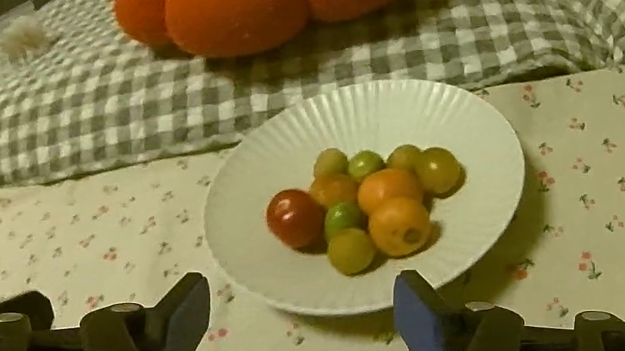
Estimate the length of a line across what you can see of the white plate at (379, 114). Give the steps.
Actual size ≈ 20.6 cm
Edge pixels: (215, 258), (515, 134)
Apparent size = √((515 - 215)² + (258 - 134)²) = 325 px
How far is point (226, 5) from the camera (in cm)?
42.6
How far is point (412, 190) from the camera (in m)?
0.326
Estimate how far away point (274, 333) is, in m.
0.315
